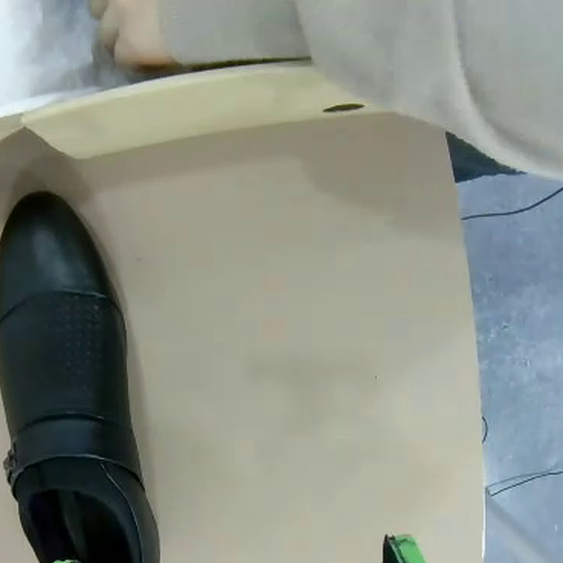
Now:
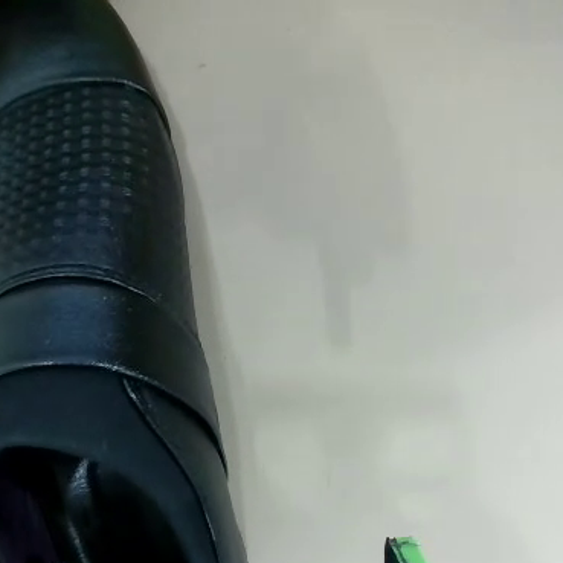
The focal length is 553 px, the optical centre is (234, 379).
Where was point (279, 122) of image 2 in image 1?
[184, 295]
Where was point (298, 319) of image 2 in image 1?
[189, 409]
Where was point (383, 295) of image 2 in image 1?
[238, 397]
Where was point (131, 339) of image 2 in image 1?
[100, 443]
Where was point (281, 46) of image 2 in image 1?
[188, 245]
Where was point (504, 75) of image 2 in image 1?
[330, 261]
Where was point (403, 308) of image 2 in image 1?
[250, 405]
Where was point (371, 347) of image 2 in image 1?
[230, 425]
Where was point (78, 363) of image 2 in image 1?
[78, 456]
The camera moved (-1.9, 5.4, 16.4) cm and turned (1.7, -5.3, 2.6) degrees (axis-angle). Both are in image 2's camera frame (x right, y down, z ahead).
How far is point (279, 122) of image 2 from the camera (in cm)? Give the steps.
Same point in image 1: (184, 295)
Lens distortion: too large to triangulate
Depth ≈ 19.2 cm
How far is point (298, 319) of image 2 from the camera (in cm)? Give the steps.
Same point in image 1: (189, 409)
Lens distortion: small
With the camera's turn undone = (189, 409) rotated by (-1.7, 5.3, -2.6) degrees = (242, 426)
Parallax in y = 426 − 319 = 107 px
Pixels from centre = 426 − 379 = 47 px
Depth = (focal length × move down − pixels from centre × move ahead) / parallax = (553 × 5.4 − 47 × 16.4) / 107 = (2986.2 − 770.8) / 107 = 2215.4 / 107 = 20.7 cm
